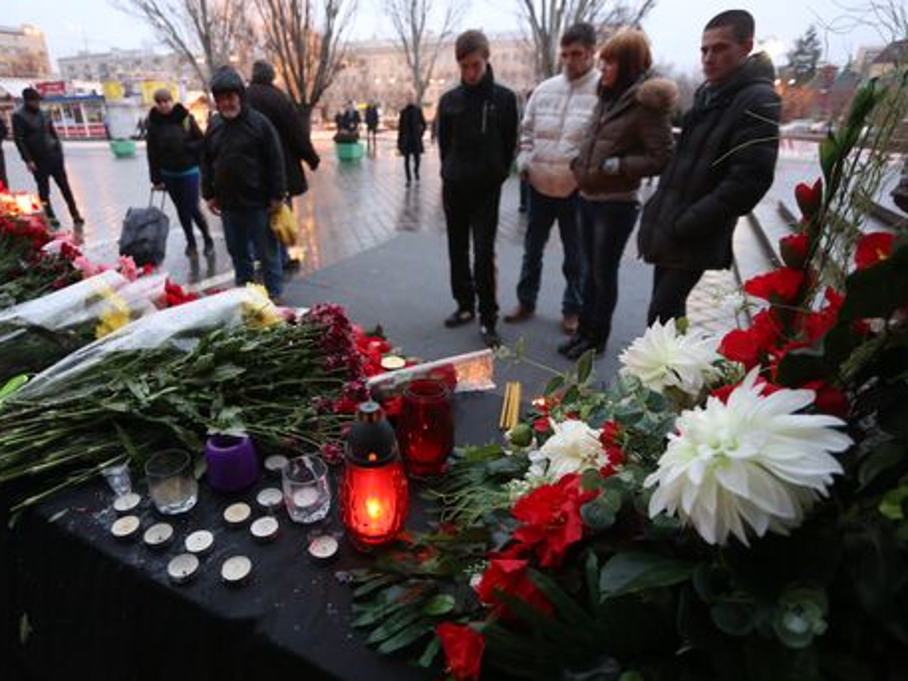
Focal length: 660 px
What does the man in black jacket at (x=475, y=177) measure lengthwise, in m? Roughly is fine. 1.7 m
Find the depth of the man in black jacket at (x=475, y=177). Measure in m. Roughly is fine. 3.7 m
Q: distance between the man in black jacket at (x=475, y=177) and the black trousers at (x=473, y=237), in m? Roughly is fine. 0.3 m
